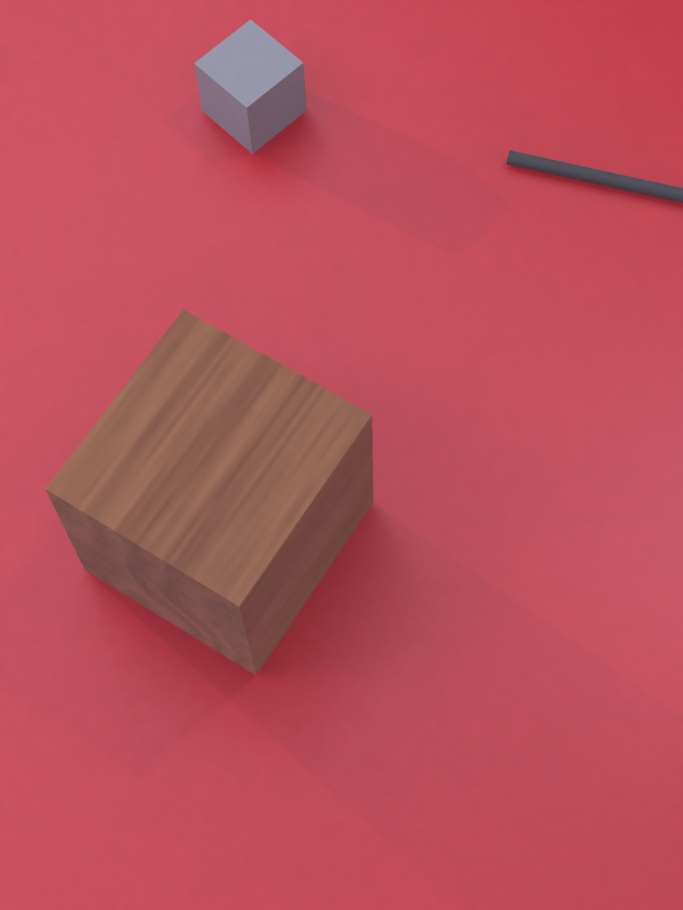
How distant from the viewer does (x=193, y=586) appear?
0.387 meters

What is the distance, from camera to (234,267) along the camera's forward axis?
19.00 inches

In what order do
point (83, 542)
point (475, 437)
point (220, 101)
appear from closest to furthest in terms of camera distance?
point (83, 542)
point (475, 437)
point (220, 101)

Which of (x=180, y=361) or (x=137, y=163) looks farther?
(x=137, y=163)

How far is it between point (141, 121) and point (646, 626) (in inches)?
8.82

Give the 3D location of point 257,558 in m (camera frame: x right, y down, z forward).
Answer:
(-0.020, 0.025, 0.382)

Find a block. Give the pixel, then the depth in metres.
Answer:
[218,489], 0.390 metres

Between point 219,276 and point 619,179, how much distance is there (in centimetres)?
12.6

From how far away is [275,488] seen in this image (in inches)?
15.35

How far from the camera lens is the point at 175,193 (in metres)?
0.494

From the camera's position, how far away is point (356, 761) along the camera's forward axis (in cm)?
41.9

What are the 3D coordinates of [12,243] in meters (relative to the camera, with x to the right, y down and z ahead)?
(-0.101, -0.065, 0.488)

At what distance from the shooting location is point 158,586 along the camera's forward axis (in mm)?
409

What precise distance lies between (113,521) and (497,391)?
0.429 ft

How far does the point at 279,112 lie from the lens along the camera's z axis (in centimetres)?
49.4

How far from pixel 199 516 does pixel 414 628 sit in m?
0.078

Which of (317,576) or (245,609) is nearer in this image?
(245,609)

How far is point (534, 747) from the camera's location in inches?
16.50
